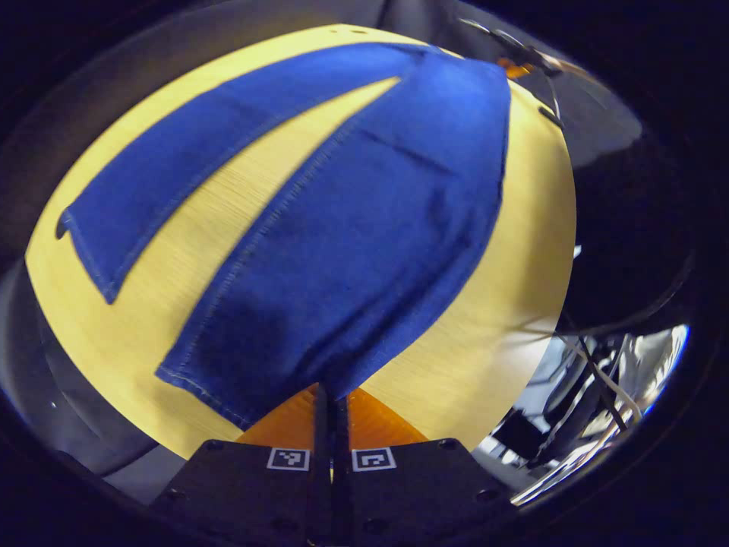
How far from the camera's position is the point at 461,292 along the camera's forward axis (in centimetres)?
17.8

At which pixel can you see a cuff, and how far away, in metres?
(270, 365), 0.136 metres

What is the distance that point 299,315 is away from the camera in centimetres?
14.5

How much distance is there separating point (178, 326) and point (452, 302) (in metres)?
0.200

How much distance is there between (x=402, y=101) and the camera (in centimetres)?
18.7

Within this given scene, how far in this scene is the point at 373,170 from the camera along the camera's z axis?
170 mm

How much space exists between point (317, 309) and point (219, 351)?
7.4 cm

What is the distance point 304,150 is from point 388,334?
16.3 centimetres

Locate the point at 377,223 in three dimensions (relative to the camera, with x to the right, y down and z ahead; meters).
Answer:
(0.009, -0.039, 0.165)

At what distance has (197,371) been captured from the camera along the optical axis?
0.123 m

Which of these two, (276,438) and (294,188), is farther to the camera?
(294,188)

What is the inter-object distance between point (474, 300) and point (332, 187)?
0.481ft

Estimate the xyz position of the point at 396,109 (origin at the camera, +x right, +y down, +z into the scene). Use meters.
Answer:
(0.038, -0.179, 0.184)

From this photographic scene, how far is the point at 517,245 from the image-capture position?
0.202 metres

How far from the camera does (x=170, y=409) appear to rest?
11.4 centimetres

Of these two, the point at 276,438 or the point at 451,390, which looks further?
the point at 451,390

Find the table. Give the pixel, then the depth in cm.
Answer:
[514, 289], 19.6 cm

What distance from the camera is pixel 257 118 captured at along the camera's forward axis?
0.152 meters
